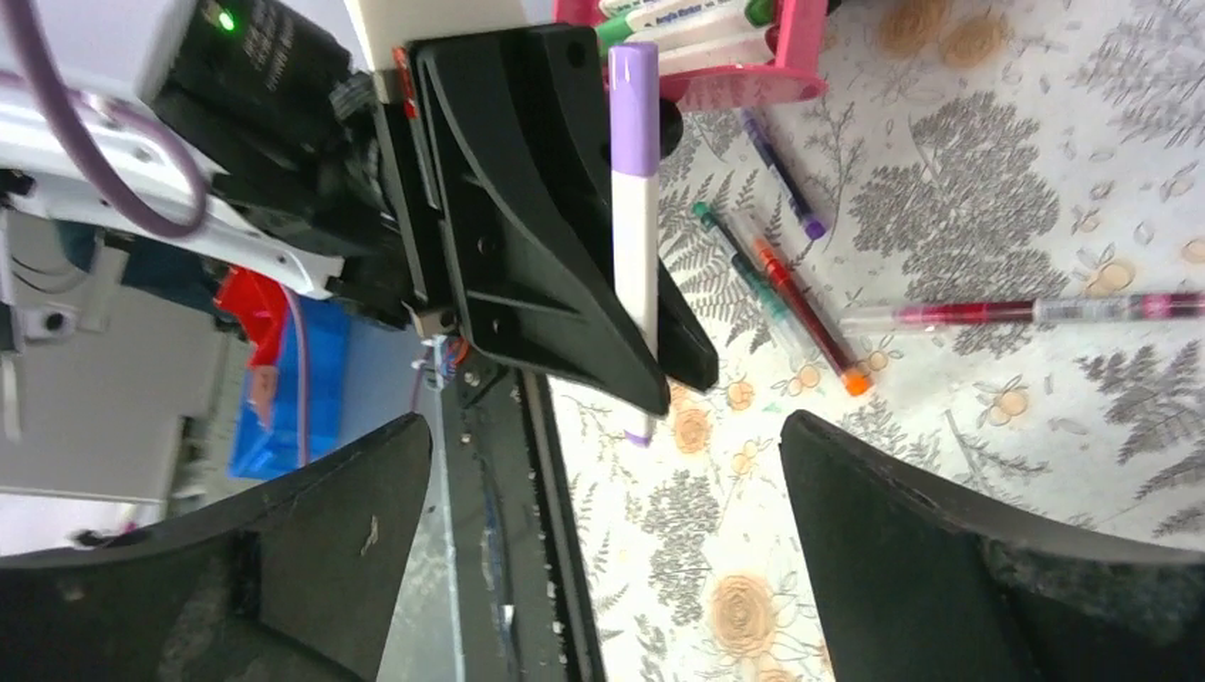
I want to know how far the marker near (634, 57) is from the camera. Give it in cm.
13.5cm.

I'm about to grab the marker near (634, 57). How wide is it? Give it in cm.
1.2cm.

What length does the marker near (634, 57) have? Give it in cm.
7.4cm.

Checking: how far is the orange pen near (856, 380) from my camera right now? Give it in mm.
295mm.

